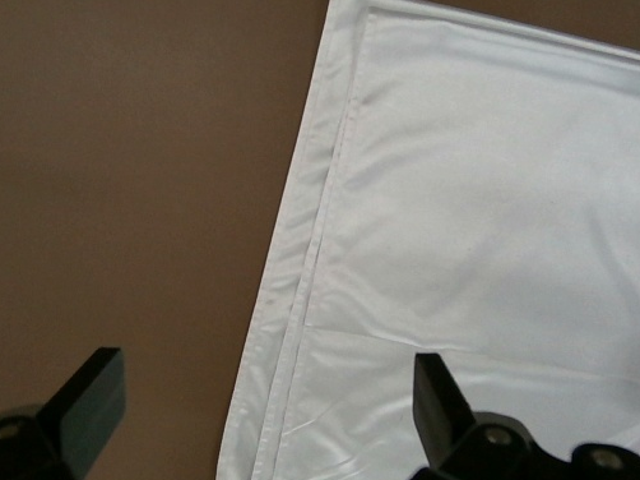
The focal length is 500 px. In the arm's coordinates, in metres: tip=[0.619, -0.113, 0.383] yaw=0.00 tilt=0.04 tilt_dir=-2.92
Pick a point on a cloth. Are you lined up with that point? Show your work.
Cloth: at (494, 204)
Where the gripper would land: (304, 210)
Error right in the picture ≈ 0.208 m
Error up in the picture ≈ 0.004 m
Picture right, in the arm's axes = (cos(yaw), sin(yaw)) = (cos(0.00), sin(0.00)) = (1.000, 0.000)
Picture up, in the arm's axes = (-sin(yaw), cos(yaw)) = (0.000, 1.000)
Move = error right × picture right + error up × picture up = 0.208 × (1.000, 0.000) + 0.004 × (0.000, 1.000) = (0.208, 0.004) m
New position = tip + move = (0.619, -0.113) + (0.208, 0.004) = (0.827, -0.109) m
Distance to move = √(0.208² + 0.004²) = 0.208 m
Lined up (within 0.02 m)? 0.208 ≥ 0.02, so no
